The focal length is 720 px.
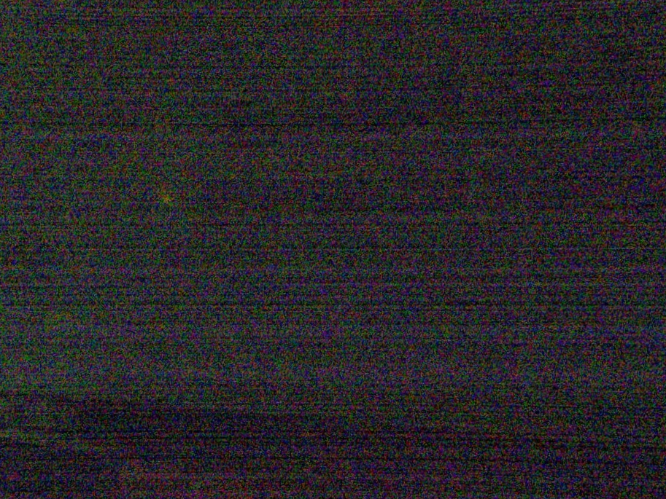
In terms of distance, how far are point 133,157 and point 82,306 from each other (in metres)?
0.47

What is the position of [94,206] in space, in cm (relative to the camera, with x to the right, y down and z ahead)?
(-74, -13, 215)

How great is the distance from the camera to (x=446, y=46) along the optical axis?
64.6 inches

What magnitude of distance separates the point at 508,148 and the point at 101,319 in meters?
1.23

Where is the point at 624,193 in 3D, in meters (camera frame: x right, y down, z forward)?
(0.56, -0.10, 1.51)

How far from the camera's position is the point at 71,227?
2171 mm

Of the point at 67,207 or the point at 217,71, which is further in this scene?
the point at 67,207

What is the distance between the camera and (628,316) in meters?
1.48

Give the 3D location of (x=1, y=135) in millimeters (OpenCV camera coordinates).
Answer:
(-1122, -373, 2320)

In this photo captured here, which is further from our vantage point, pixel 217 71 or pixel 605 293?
pixel 217 71

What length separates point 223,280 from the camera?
1.89 metres

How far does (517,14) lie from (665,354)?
2.32 ft

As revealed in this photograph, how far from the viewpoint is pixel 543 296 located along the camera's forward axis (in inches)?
61.2

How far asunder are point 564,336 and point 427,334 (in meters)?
0.28

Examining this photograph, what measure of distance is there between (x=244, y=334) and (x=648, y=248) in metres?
0.97

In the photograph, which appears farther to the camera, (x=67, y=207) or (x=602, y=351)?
(x=67, y=207)

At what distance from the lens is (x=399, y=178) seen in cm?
168

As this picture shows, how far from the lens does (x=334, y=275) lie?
1.72m

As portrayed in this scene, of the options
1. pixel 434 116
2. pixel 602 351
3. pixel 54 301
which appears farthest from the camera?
pixel 54 301

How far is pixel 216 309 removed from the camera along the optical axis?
6.45ft

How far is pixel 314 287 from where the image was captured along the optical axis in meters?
1.77

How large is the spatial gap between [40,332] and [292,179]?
1044 millimetres

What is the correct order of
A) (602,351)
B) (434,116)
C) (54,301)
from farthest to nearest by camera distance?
(54,301), (434,116), (602,351)
